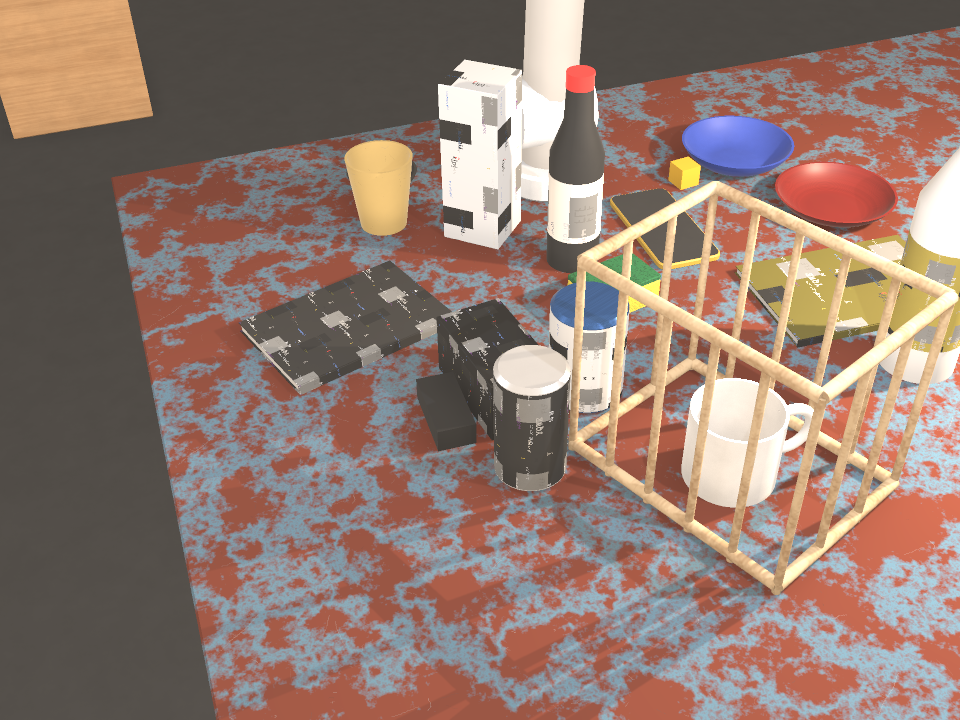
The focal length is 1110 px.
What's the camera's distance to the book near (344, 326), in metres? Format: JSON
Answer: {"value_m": 1.17}
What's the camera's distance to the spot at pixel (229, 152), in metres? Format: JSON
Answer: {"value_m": 2.95}
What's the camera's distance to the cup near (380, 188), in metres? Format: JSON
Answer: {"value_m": 1.27}
